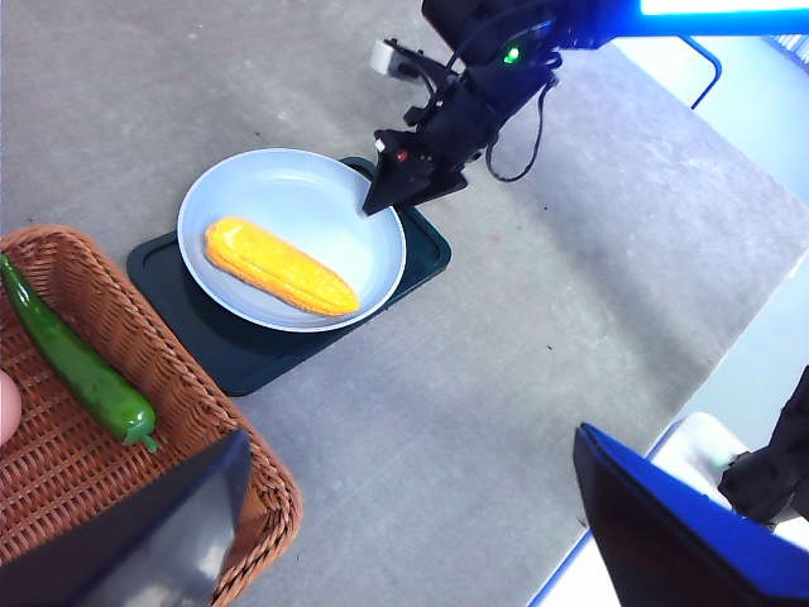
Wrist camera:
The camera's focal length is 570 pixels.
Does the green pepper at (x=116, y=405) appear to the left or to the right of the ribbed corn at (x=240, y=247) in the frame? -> left
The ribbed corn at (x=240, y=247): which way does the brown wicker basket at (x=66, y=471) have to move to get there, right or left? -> right
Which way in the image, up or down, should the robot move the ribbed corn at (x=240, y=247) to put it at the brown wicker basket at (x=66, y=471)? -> down
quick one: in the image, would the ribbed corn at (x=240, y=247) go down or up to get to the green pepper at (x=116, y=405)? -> down
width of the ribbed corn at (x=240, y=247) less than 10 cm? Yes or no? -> yes
